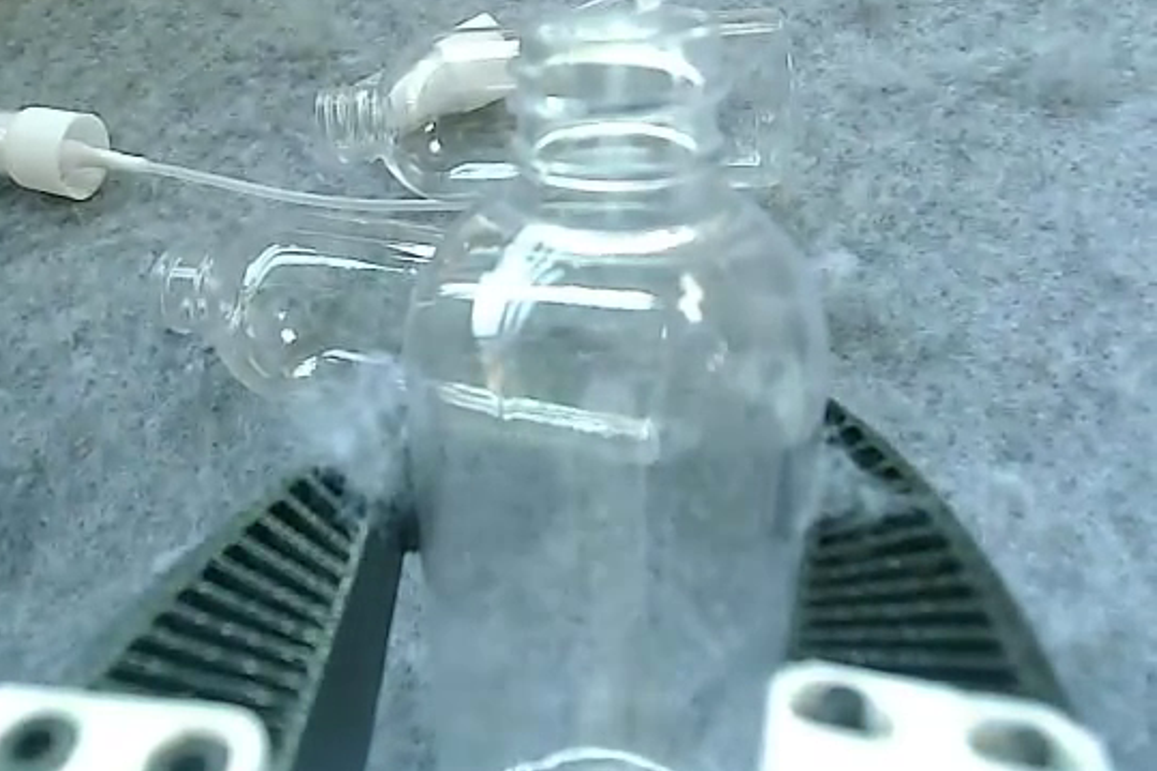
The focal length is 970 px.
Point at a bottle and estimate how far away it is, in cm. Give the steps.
Position in the image: (301, 306)
Edge pixels: (172, 330), (413, 274)
Apparent span = sqrt((413 - 172)**2 + (330 - 274)**2) = 247 px
True span ~ 5.9 cm
Distance = focal length * true span / apparent span = 970 * 5.9 / 247 = 23.2 cm
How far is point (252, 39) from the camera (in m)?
0.298
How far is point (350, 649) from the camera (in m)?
0.102
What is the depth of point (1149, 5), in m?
0.266
